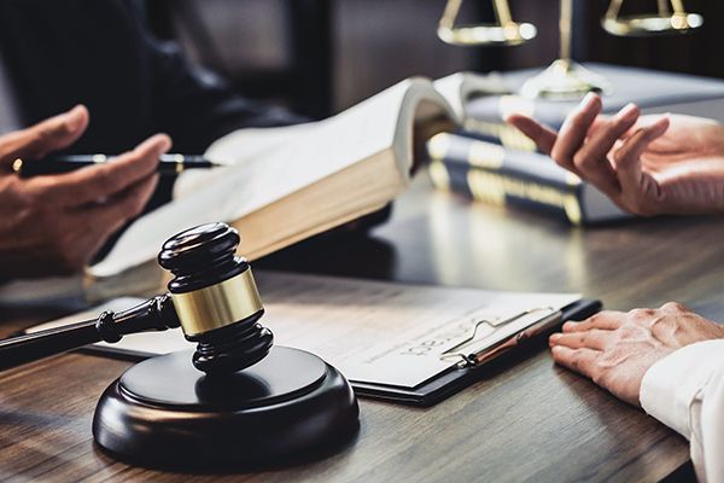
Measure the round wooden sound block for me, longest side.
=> Around 11.3 centimetres, longest side.
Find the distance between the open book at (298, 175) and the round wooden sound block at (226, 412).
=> Roughly 27.2 centimetres in a straight line.
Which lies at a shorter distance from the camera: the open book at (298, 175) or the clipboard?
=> Closer: the clipboard
